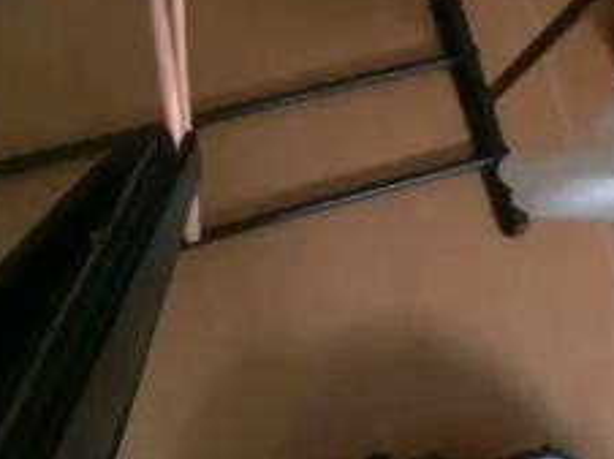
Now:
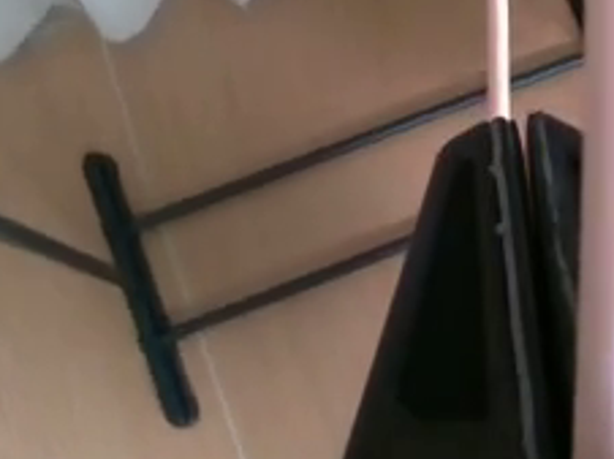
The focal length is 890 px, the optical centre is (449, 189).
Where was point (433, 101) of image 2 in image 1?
[292, 85]
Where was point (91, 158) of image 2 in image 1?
out of view
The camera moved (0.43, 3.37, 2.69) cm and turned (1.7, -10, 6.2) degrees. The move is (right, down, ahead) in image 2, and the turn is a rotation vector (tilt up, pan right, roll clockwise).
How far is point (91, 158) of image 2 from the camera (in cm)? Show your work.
In image 1: out of view, so can't triangulate
Estimated depth ~ 123.0 cm
